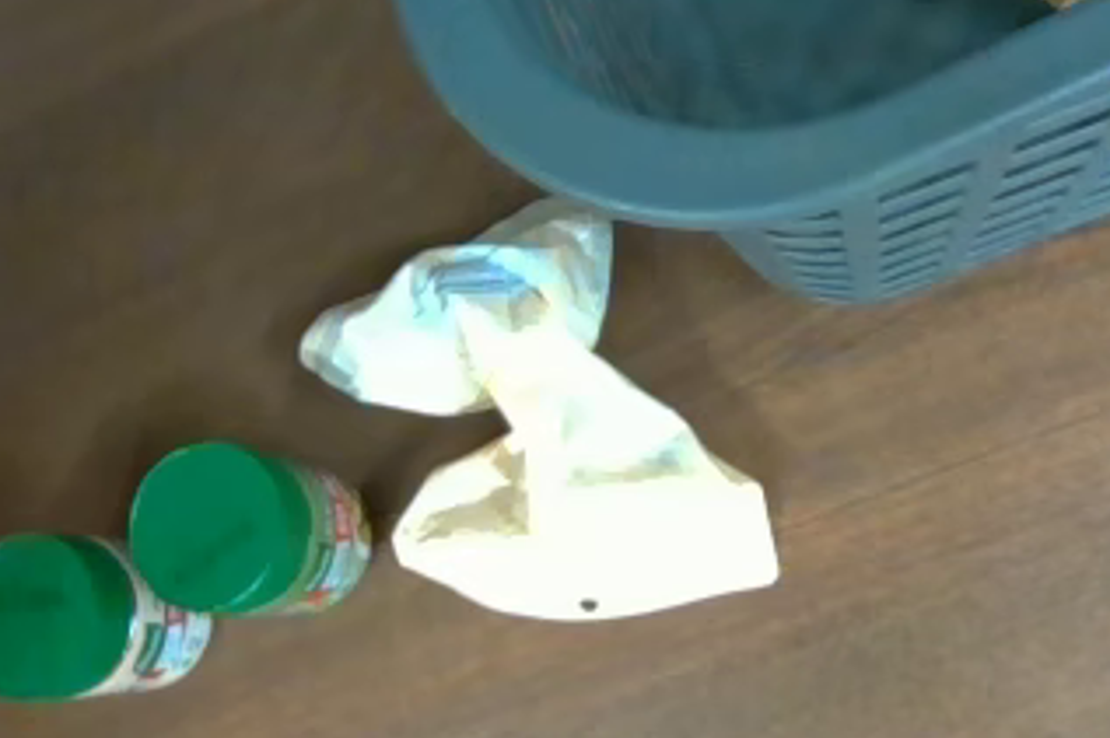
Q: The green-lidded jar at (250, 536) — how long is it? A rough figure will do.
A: Approx. 10 centimeters.
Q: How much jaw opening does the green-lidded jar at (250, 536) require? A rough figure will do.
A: Approx. 6 centimeters.
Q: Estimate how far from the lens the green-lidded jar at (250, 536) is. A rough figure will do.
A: Approx. 43 centimeters.
